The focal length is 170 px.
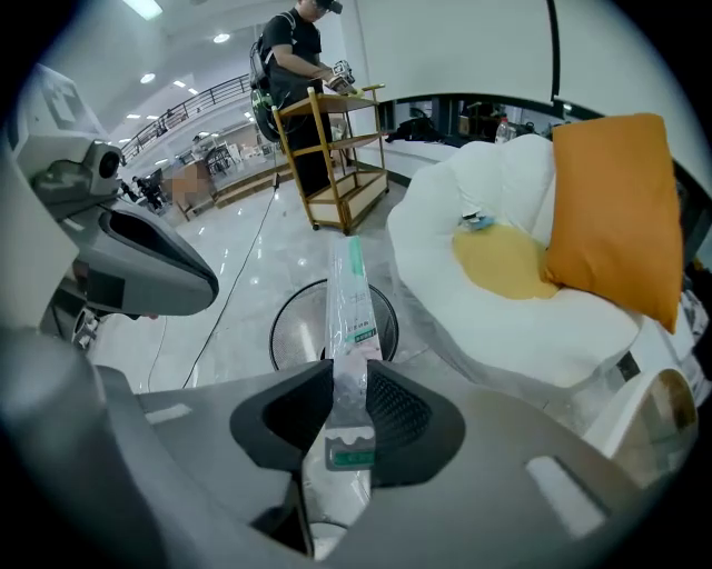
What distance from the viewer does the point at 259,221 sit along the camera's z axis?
1.235 meters

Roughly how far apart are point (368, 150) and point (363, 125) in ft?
1.125

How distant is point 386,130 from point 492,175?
175.5 centimetres

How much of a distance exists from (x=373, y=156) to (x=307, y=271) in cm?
149.9

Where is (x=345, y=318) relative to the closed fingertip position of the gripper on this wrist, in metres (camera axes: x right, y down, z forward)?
(0.000, -0.021, 0.031)

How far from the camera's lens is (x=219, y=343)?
552mm

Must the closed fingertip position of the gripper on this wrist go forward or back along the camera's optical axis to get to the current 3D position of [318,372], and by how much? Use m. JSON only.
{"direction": "back", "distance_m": 0.021}

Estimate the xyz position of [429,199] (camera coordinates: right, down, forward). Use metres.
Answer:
(0.264, -0.278, 0.522)

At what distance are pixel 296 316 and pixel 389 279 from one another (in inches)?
17.02

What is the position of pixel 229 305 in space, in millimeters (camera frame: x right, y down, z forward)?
(-581, 120, 681)

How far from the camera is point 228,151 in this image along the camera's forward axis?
215.2cm

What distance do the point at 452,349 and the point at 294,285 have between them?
0.630m

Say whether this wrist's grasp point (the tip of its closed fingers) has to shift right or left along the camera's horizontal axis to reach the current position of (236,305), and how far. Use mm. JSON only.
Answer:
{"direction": "left", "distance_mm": 530}

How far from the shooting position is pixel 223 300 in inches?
27.77

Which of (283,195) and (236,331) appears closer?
(236,331)

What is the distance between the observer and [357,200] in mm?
869

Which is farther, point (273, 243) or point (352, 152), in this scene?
point (352, 152)

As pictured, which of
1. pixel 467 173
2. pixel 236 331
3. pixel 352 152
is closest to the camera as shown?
pixel 467 173

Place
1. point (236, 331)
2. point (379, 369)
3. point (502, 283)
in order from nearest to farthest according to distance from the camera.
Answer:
point (379, 369)
point (502, 283)
point (236, 331)

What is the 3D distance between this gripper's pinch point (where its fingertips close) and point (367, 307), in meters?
0.050

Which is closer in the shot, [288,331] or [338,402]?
[338,402]

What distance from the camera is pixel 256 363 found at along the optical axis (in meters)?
0.494

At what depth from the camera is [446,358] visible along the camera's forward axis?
1.353ft

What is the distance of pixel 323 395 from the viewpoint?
91mm

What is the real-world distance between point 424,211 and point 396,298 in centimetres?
30.7

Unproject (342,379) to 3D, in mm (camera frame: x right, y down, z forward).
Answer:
(-8, 72, 111)

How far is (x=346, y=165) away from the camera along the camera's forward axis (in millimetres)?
2039
